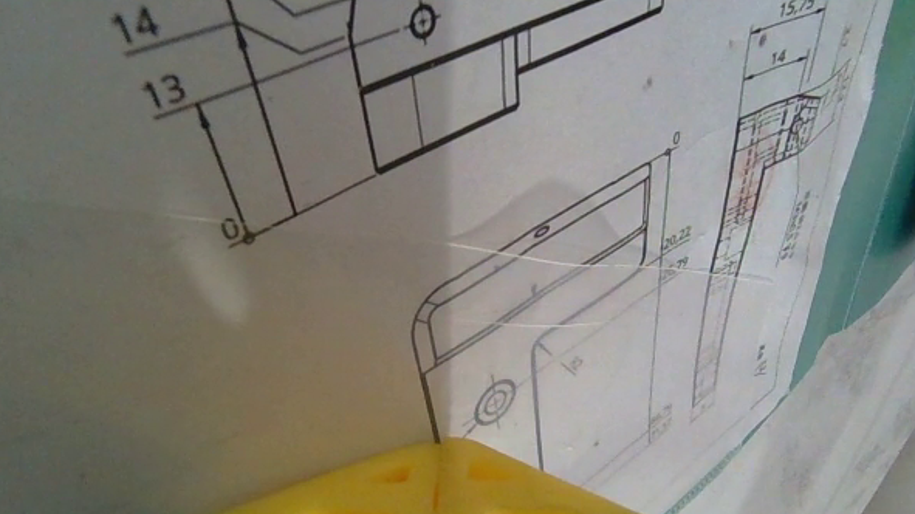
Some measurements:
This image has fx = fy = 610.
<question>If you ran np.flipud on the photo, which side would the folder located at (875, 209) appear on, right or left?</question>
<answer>Right.</answer>
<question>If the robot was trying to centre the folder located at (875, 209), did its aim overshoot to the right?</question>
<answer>No.</answer>
